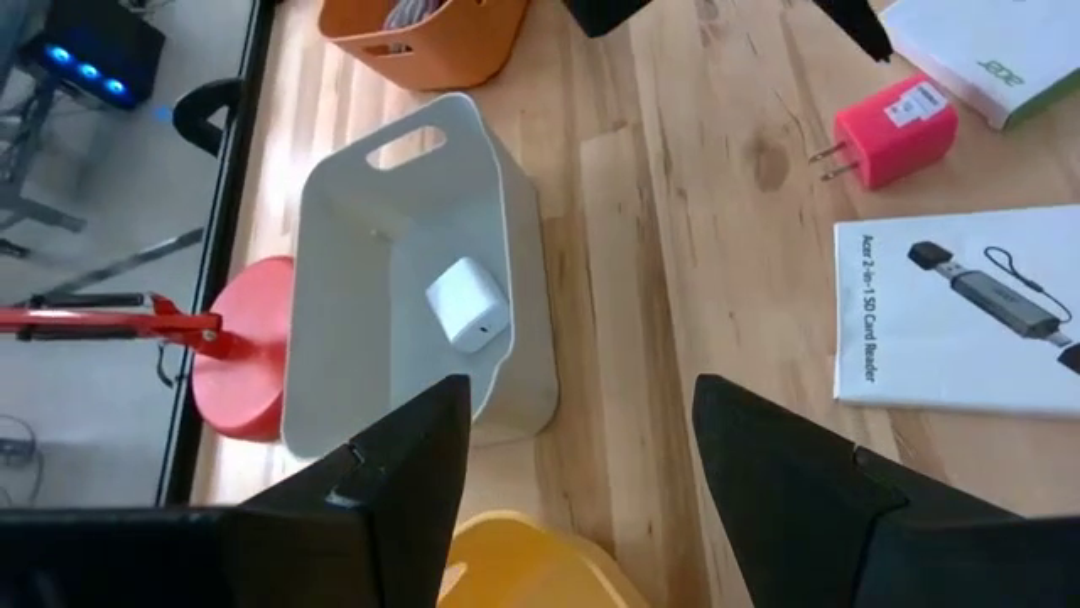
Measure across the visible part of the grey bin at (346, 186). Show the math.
Real size ≈ 15.4 cm
Edges: (294, 282), (541, 264)
Size in the image = √((541 - 294)² + (282 - 264)²) = 248 px
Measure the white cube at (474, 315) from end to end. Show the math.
Real size ≈ 5.3 cm
Edges: (443, 272), (493, 340)
Size in the image = √((493 - 443)² + (340 - 272)²) = 84 px
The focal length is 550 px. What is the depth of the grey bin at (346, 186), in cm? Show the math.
Distance from the camera = focal length × real size / size in the image = 550 × 15.4 / 248 = 34.2 cm
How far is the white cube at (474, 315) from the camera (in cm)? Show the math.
Distance from the camera = focal length × real size / size in the image = 550 × 5.3 / 84 = 34.7 cm
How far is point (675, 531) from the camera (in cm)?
26.6
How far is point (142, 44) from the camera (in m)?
3.085
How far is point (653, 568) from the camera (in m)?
0.265
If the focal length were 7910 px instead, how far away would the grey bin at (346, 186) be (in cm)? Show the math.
Distance from the camera = focal length × real size / size in the image = 7910 × 15.4 / 248 = 491.2 cm
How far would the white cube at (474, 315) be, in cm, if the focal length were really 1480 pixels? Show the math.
Distance from the camera = focal length × real size / size in the image = 1480 × 5.3 / 84 = 93.4 cm
